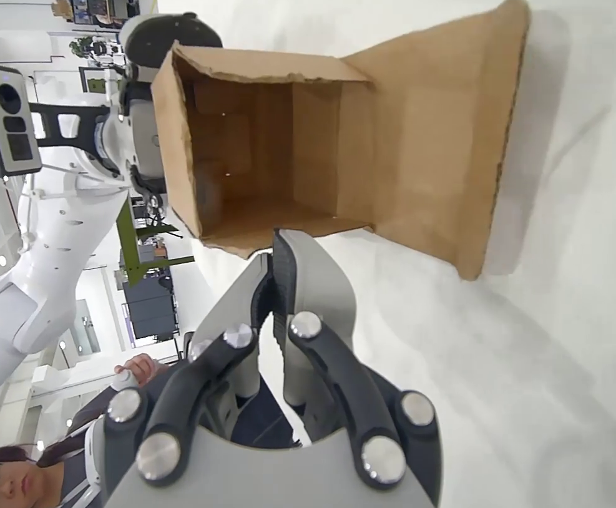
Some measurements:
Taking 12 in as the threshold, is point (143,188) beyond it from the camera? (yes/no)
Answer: No.
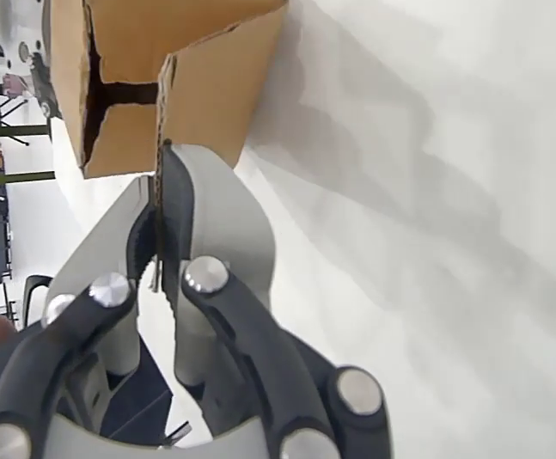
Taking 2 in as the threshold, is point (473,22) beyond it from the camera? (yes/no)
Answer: Yes.
